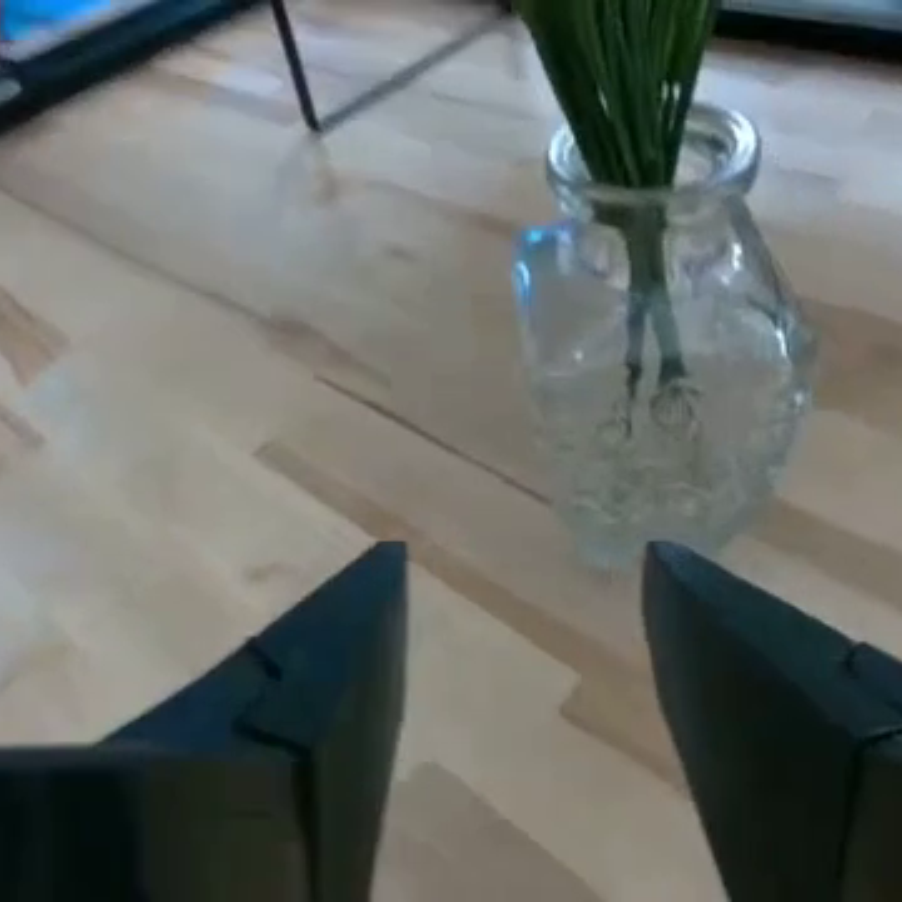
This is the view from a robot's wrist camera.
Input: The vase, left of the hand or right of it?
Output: right
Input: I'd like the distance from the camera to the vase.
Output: approx. 0.190 m
